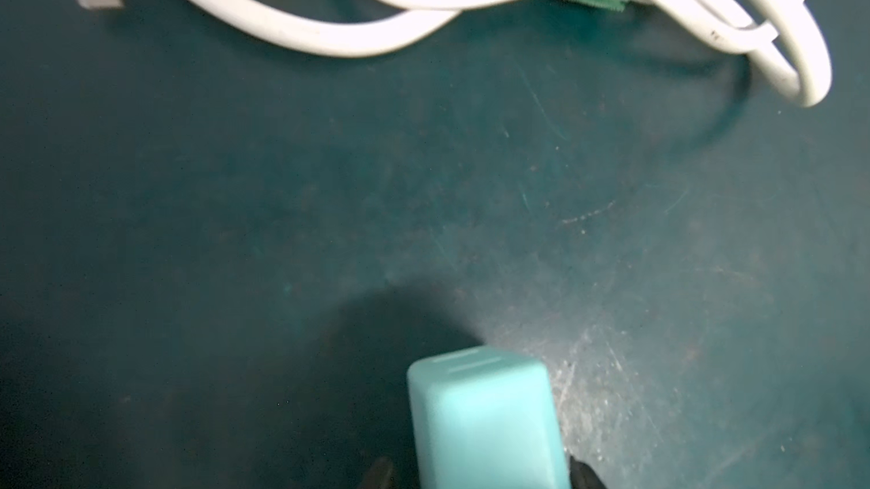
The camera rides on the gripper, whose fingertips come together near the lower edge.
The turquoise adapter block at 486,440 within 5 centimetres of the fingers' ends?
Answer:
Yes.
